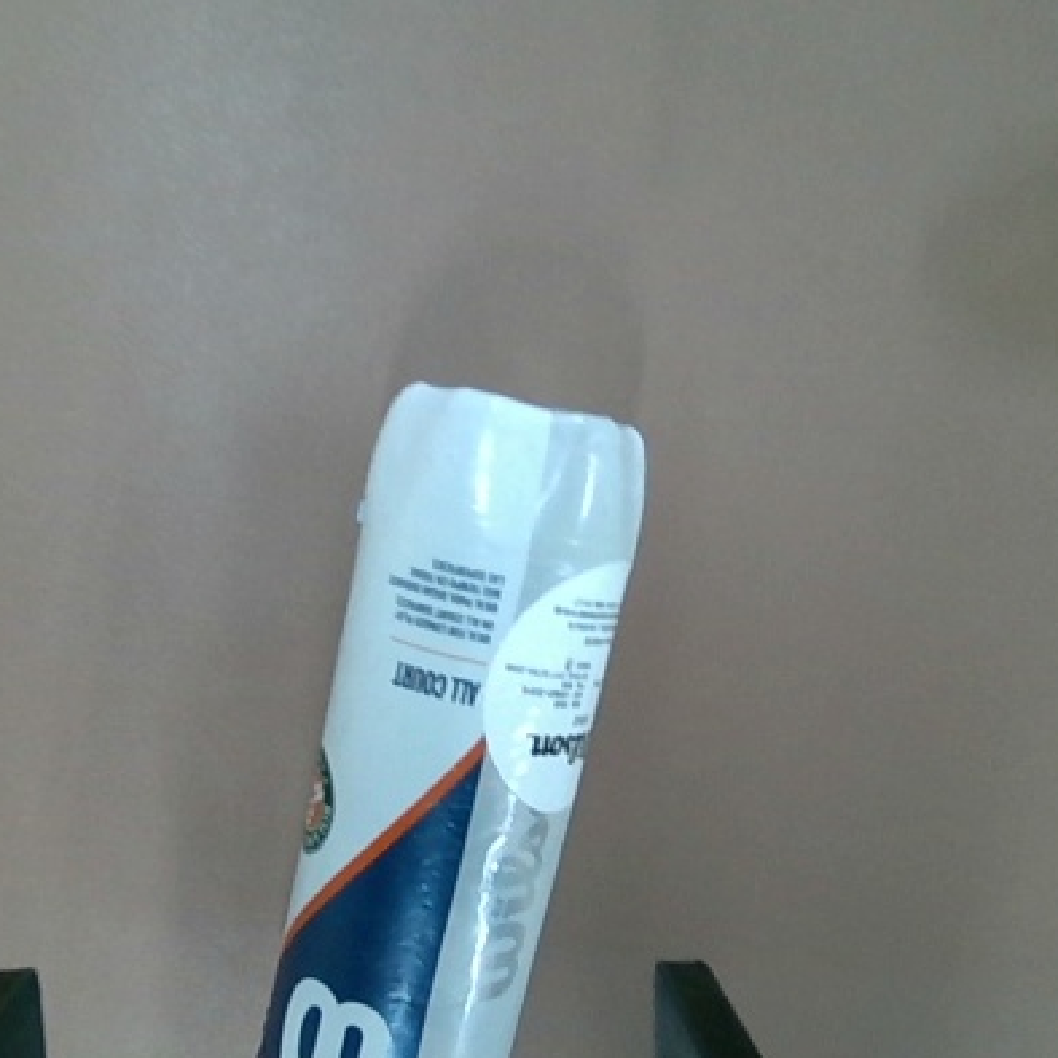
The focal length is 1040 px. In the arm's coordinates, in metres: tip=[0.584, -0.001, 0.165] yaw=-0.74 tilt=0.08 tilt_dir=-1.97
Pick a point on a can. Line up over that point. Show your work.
Can: pixel (465, 793)
Where the gripper would land: (359, 754)
Offset right in the image ≈ 0.027 m
Offset up in the image ≈ -0.008 m
Image right, in the arm's axes = (cos(yaw), sin(yaw)) = (cos(-0.74), sin(-0.74)) = (0.738, -0.674)
Image up, in the arm's axes = (-sin(yaw), cos(yaw)) = (0.674, 0.738)
Move = offset right × image right + offset up × image up = 0.027 × (0.738, -0.674) + (-0.008) × (0.674, 0.738) = (0.015, -0.024) m
New position = tip + move = (0.584, -0.001) + (0.015, -0.024) = (0.599, -0.025) m
Distance to move = √(0.015² + (-0.024)²) = 0.028 m
Already lined up (within 0.02 m)? 0.028 ≥ 0.02, so no
